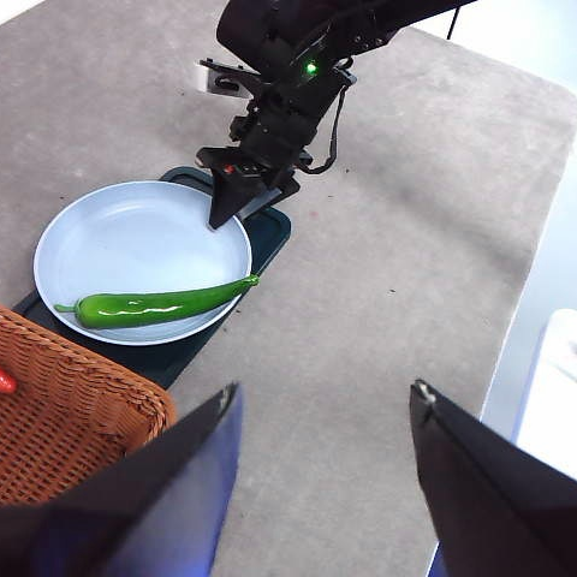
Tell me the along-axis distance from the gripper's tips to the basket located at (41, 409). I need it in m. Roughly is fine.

0.27 meters

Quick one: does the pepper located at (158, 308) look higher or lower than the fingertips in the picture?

higher

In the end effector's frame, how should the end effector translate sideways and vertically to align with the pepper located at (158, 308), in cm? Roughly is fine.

left: 16 centimeters and down: 12 centimeters

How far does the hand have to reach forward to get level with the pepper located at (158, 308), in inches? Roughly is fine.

14 inches

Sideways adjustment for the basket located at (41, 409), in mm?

left: 234 millimeters

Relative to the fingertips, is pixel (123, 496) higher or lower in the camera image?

lower

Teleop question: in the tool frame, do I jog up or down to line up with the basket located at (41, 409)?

down

